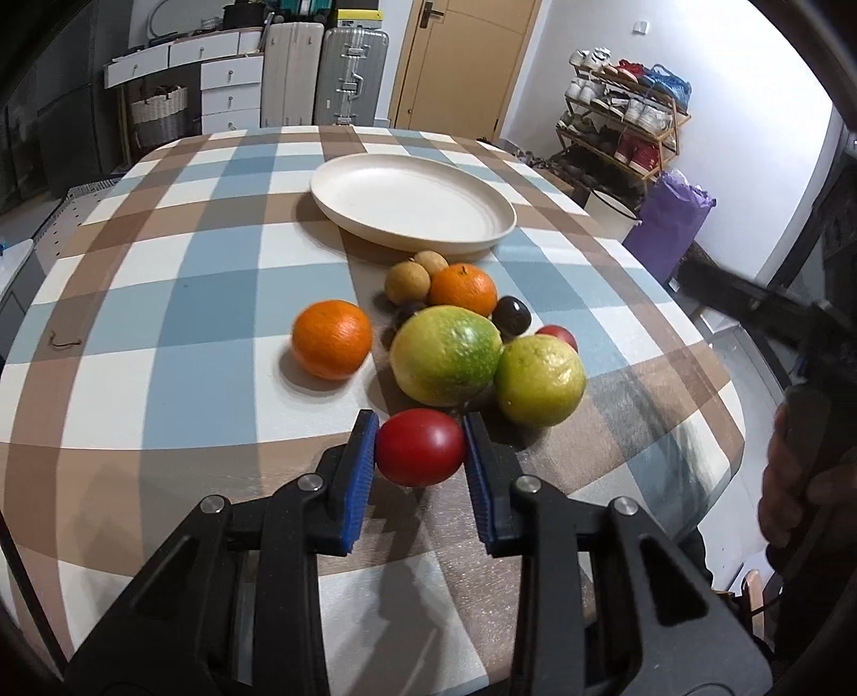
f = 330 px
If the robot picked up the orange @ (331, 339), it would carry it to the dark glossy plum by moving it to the right in the frame.
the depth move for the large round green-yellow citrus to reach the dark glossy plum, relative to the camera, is farther
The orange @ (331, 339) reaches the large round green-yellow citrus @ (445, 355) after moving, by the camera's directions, 6.0 centimetres to the right, 0.8 centimetres down and 0.8 centimetres back.
